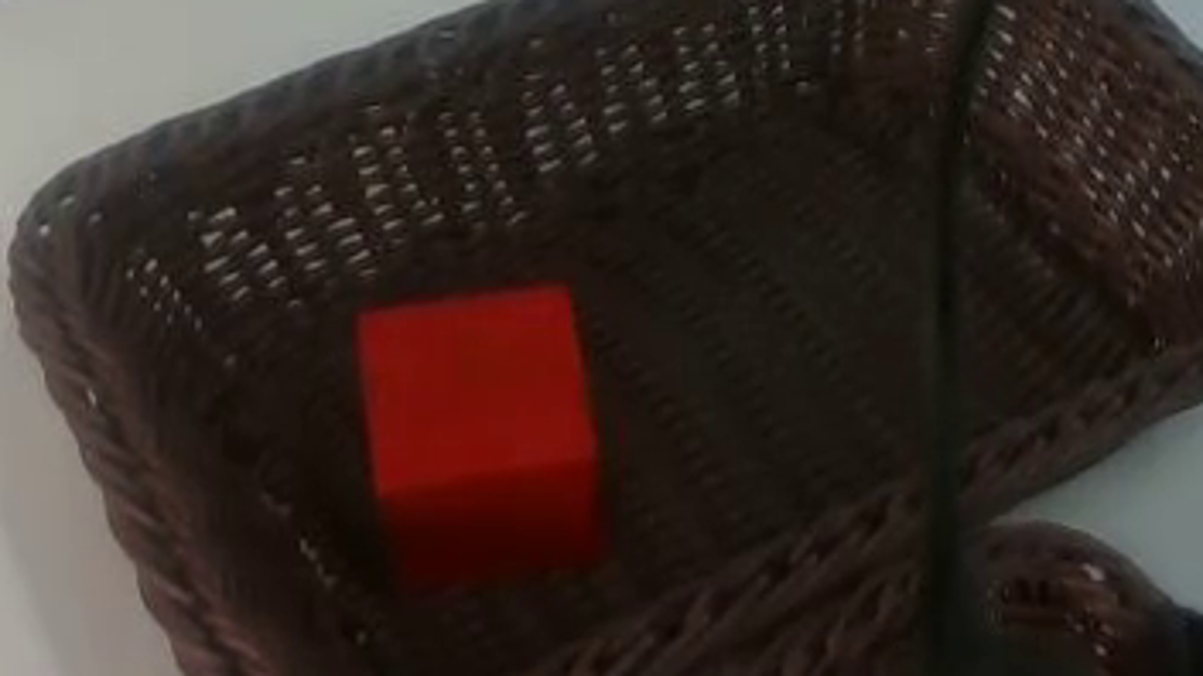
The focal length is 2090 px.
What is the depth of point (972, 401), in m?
0.55
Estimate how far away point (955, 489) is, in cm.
46.0
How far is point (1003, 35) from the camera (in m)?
0.59
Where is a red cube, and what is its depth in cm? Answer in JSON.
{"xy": [483, 431], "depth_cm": 46.8}
